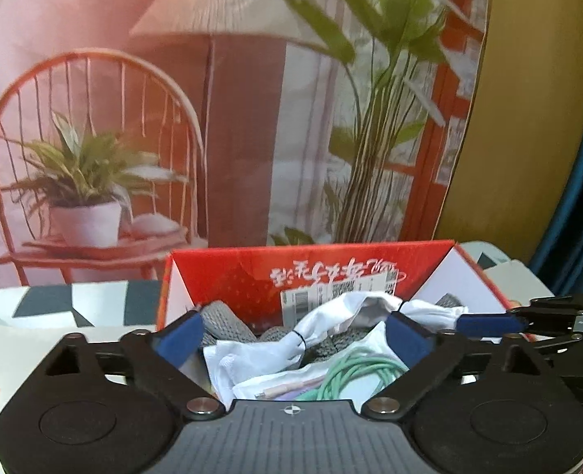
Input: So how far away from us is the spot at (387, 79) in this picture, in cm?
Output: Estimated at 45.4 cm.
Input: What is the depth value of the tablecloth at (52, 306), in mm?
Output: I'd estimate 326 mm.
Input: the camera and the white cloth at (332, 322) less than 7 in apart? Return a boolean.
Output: false
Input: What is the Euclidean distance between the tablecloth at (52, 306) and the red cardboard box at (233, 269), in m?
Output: My estimate is 0.299 m.
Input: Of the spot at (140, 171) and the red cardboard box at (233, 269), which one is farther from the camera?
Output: The spot at (140, 171) lies farther out.
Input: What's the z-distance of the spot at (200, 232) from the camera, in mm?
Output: Roughly 545 mm from the viewpoint.
